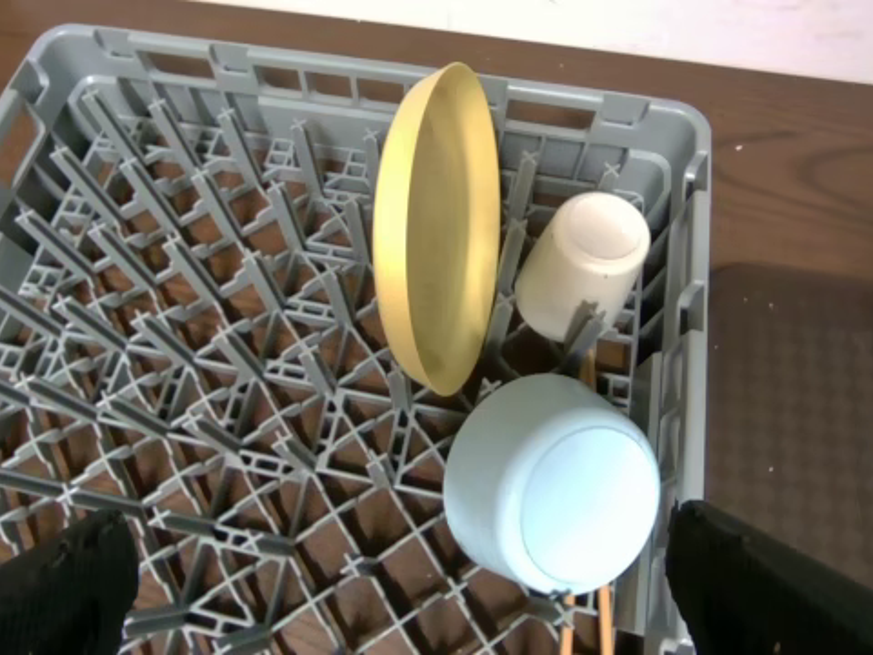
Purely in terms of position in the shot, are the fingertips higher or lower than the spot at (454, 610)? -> higher
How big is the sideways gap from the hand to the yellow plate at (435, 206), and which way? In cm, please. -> 2.6 cm to the right
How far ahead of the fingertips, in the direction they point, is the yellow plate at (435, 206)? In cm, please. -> 29.8 cm
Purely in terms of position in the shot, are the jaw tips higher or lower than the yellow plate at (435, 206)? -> lower
